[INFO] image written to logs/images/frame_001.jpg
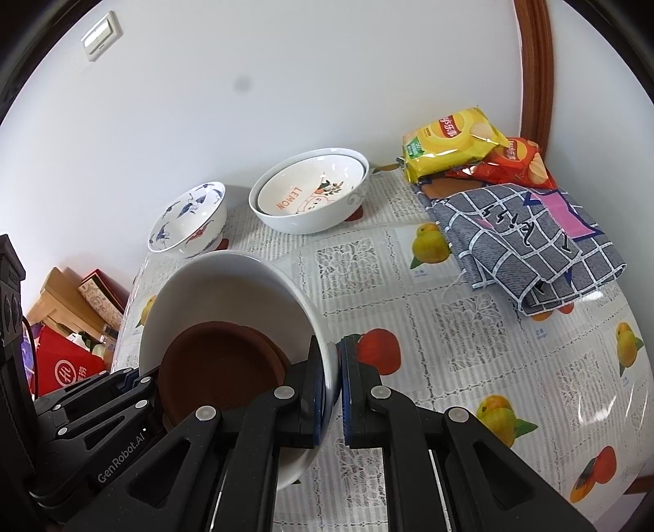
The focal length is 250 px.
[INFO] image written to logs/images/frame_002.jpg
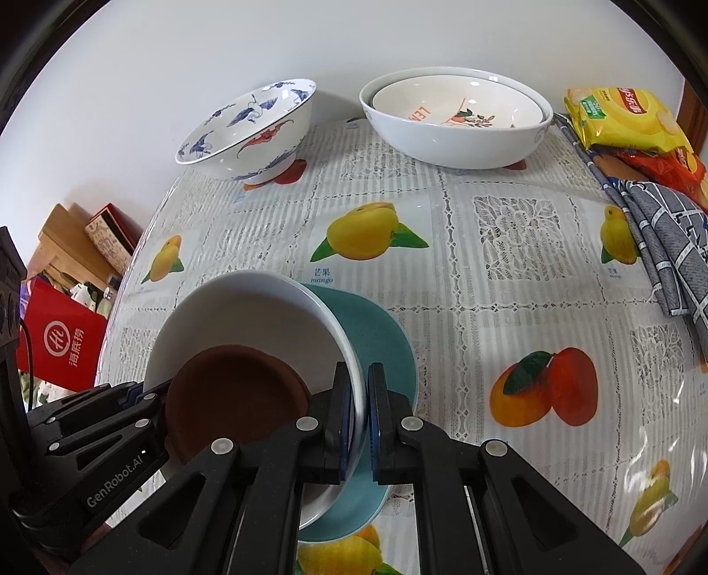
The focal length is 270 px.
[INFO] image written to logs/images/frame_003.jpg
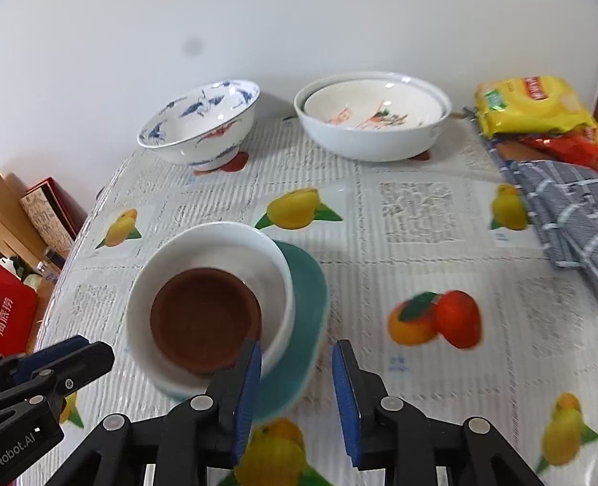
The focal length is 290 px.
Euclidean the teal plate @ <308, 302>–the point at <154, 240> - 226 mm
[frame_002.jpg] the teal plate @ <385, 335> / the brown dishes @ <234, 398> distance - 78 mm
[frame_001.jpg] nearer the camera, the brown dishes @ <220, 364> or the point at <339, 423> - The brown dishes @ <220, 364>
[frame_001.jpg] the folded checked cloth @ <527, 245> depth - 243 mm
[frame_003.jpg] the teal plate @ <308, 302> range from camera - 195 mm
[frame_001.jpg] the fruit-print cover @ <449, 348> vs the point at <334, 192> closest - The fruit-print cover @ <449, 348>
